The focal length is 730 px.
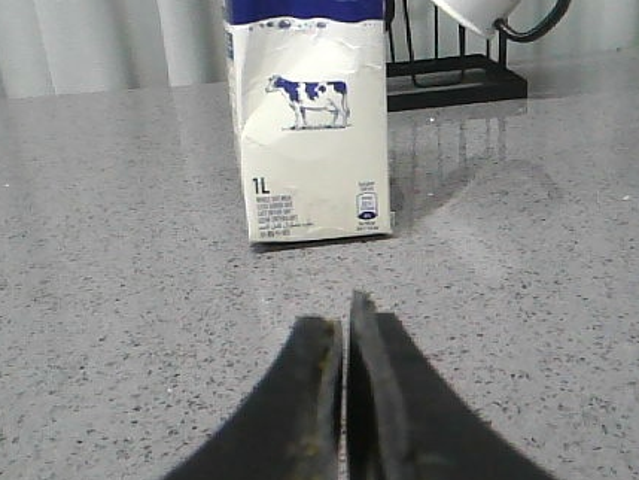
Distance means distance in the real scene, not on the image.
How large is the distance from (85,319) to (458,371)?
16.3 centimetres

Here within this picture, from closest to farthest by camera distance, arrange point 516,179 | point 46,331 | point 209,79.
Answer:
point 46,331 → point 516,179 → point 209,79

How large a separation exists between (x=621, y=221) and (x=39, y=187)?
14.28 inches

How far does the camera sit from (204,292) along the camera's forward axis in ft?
1.110

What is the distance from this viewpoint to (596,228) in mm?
363

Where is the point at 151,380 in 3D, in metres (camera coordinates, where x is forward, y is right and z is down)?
(0.279, -0.062, 0.052)

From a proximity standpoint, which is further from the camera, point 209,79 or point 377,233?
point 209,79

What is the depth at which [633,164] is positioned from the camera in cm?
43.8

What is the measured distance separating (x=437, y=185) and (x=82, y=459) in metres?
0.262

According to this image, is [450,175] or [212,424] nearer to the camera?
[212,424]

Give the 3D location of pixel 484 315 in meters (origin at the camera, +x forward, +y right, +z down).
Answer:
(0.299, 0.068, 0.031)

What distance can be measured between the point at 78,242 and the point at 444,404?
0.348 meters

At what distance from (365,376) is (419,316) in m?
0.204

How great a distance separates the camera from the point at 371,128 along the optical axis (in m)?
0.348

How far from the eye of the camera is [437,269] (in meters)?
0.339

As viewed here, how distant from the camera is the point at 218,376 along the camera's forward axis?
0.912 feet

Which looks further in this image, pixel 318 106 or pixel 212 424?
pixel 318 106

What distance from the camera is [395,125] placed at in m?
0.553

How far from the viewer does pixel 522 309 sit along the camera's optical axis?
30.0 cm

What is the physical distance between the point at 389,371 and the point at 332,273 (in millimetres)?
247

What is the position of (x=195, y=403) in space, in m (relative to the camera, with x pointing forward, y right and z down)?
(0.264, -0.043, 0.057)

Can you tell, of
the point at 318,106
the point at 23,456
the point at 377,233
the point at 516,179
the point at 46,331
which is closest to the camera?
the point at 23,456

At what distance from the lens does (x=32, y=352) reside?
30.5 cm
